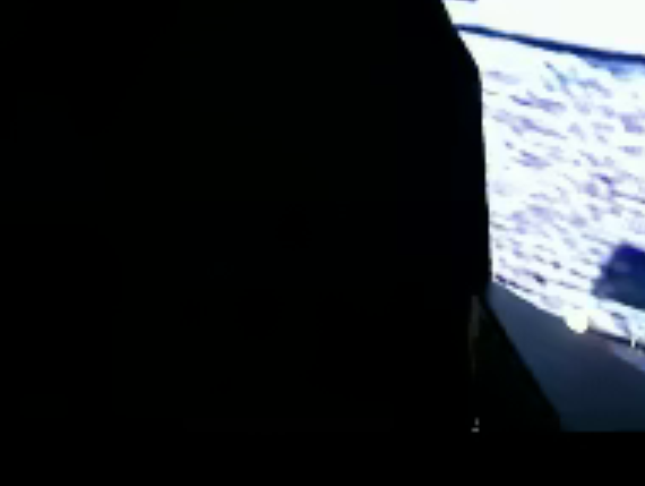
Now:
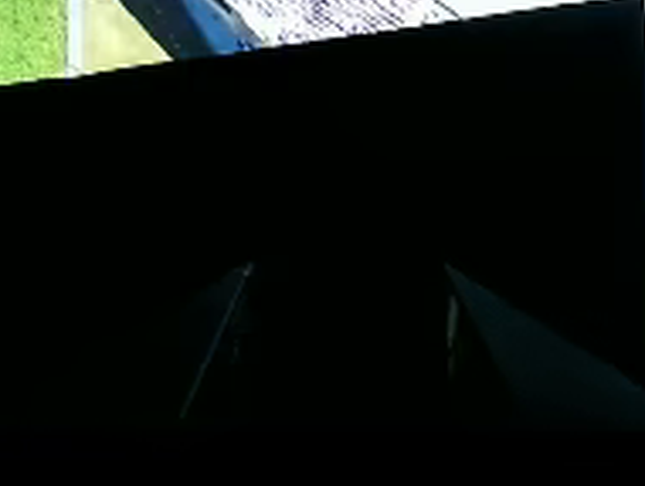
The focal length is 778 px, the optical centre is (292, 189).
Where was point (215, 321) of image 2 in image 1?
on the gripper
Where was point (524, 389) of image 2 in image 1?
on the gripper
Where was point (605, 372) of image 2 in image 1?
on the gripper
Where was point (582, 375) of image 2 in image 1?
on the gripper
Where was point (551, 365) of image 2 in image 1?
on the gripper
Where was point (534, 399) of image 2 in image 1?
on the gripper
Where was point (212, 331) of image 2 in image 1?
on the gripper
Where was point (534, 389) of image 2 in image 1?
on the gripper
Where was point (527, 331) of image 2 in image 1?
on the gripper
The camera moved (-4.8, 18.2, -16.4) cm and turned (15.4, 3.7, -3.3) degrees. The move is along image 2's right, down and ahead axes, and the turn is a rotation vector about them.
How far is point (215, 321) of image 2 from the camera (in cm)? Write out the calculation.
Match in image 1: it moves with the camera, so can't triangulate
Depth by eye ≈ 13.9 cm
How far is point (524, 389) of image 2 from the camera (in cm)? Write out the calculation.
Match in image 1: it moves with the camera, so can't triangulate
Depth by eye ≈ 11.8 cm
